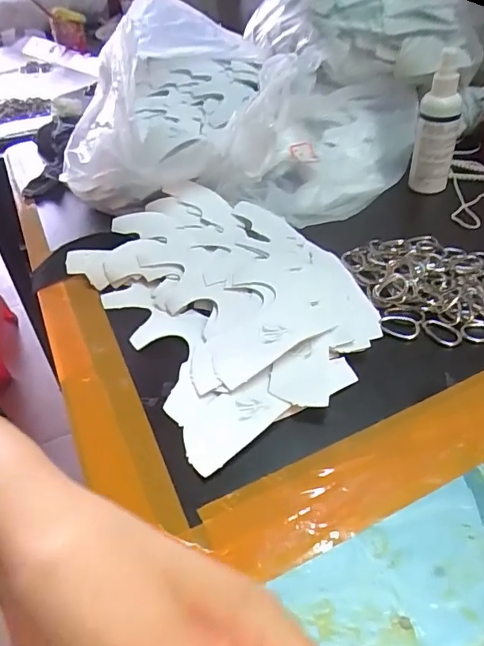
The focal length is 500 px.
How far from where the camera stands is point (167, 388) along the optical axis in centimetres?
33.6

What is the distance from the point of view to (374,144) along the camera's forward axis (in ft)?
1.770

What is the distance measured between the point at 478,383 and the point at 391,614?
160 millimetres

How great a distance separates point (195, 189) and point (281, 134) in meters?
0.120

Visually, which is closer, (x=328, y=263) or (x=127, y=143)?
(x=328, y=263)

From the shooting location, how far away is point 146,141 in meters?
0.452

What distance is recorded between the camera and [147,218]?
45.1cm

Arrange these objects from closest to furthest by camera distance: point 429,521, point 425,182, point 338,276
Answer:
point 429,521, point 338,276, point 425,182

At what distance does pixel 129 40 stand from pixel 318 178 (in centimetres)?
23.2

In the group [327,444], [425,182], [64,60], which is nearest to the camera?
[327,444]

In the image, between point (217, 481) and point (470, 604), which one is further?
point (217, 481)

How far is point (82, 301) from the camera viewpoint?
1.356ft

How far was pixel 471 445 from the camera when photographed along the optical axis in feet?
0.944

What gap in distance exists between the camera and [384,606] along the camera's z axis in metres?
0.229

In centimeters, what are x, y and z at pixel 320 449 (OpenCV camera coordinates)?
(4.6, 7.5, 29.4)

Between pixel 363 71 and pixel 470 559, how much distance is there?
483 millimetres

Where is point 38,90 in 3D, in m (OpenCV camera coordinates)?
(-0.427, -0.489, 1.044)

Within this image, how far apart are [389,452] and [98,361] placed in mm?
207

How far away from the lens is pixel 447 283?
1.285 ft

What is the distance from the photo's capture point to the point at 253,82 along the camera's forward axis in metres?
0.594

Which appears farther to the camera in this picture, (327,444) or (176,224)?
(176,224)

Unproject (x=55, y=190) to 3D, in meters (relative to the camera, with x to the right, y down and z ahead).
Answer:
(-0.209, -0.149, 0.556)
